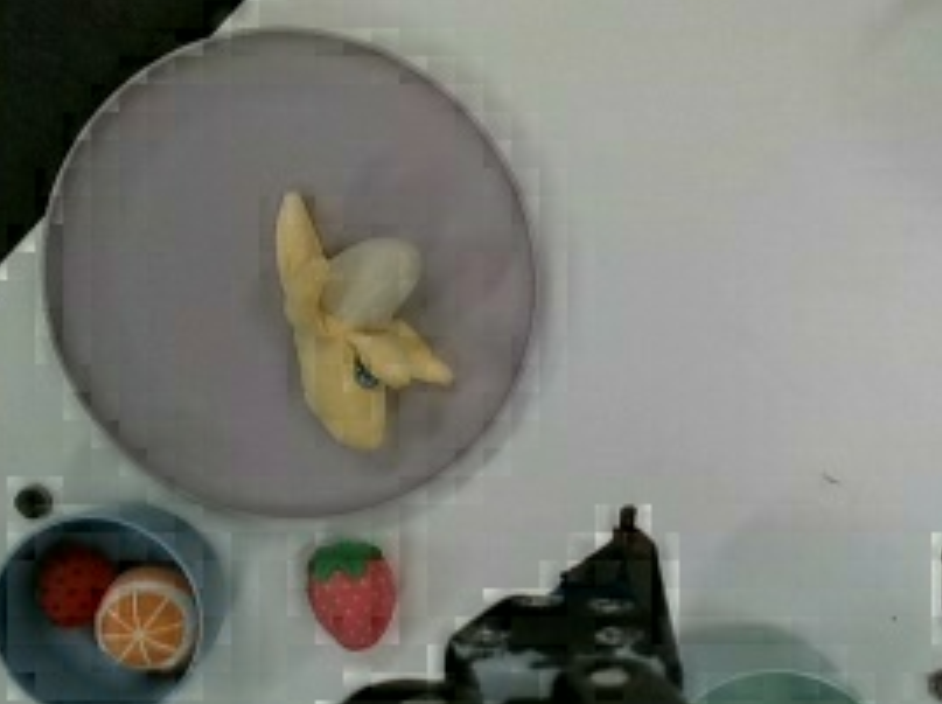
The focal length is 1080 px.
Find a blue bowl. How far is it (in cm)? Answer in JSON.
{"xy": [50, 670], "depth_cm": 50.0}
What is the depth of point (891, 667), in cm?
52.6
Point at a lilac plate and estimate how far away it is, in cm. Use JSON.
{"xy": [155, 236], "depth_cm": 53.3}
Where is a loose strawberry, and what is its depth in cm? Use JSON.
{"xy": [355, 593], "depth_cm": 51.0}
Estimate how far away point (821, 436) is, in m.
0.532
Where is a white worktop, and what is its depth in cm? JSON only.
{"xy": [817, 288], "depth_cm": 53.6}
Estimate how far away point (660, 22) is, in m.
0.539
